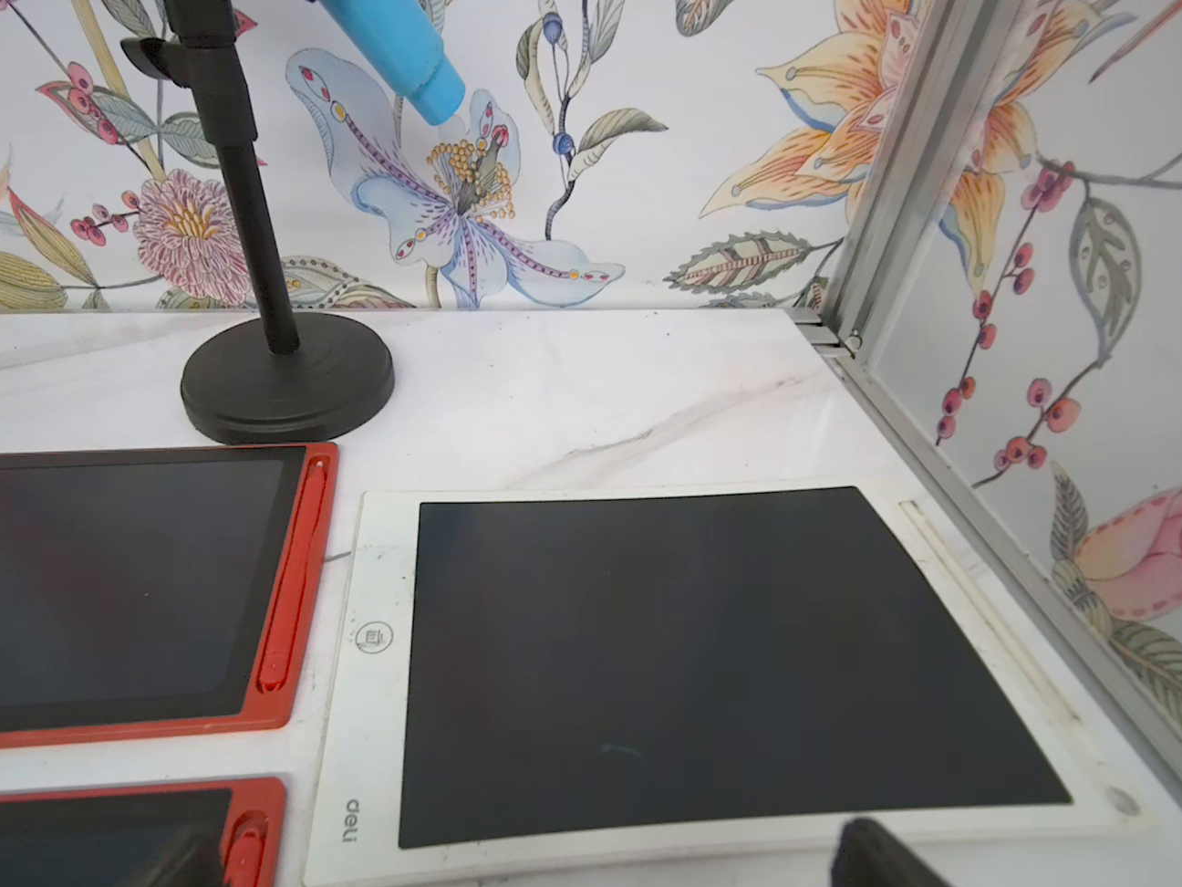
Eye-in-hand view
Before grasping, the arm should get the red-framed tablet at <24, 599> into the image centre. Should the camera yaw left or right? left
Split the photo with one vertical cut so the white-framed tablet at <662, 671> and the red-framed tablet at <24, 599> land in different parts: is the red-framed tablet at <24, 599> in the right or left part? left
